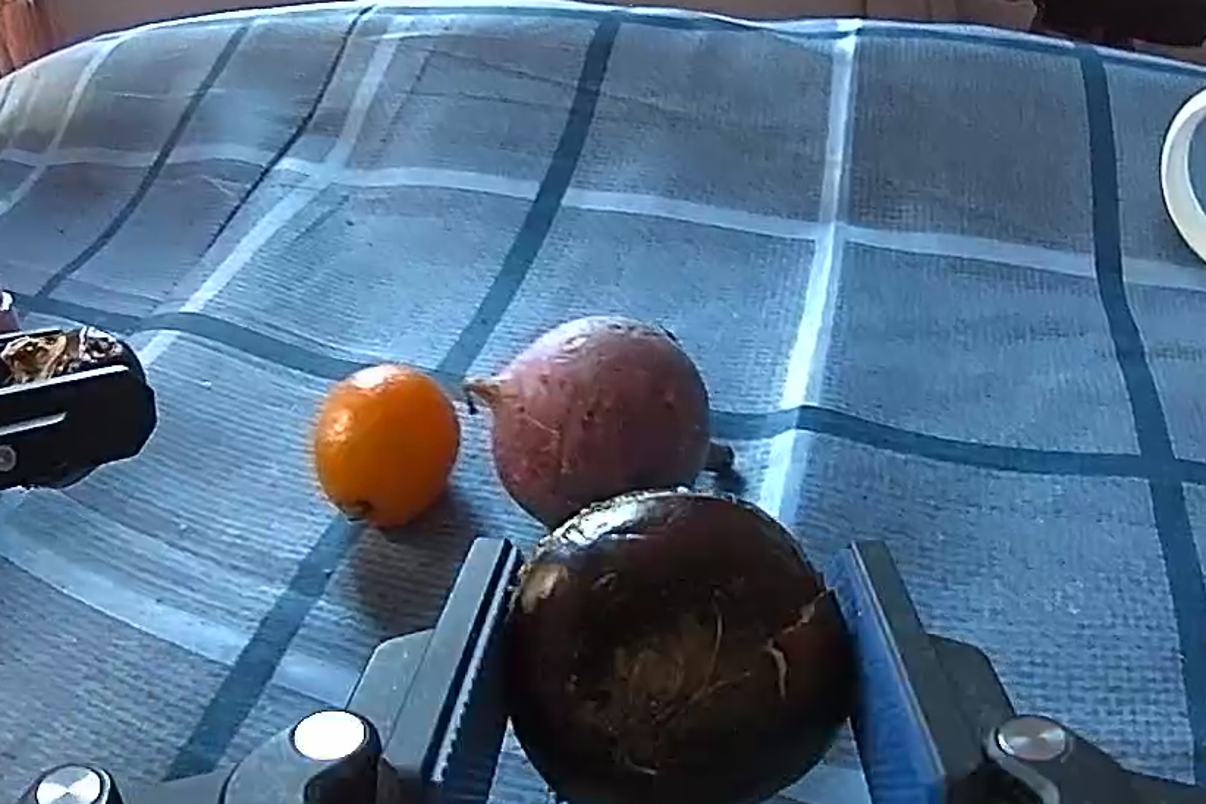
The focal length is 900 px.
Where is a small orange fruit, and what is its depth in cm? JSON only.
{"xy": [388, 421], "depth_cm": 20.3}
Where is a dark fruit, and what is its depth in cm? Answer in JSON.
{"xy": [681, 666], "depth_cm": 9.7}
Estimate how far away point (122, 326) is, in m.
0.289
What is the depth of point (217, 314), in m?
0.280
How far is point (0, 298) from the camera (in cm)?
23.0
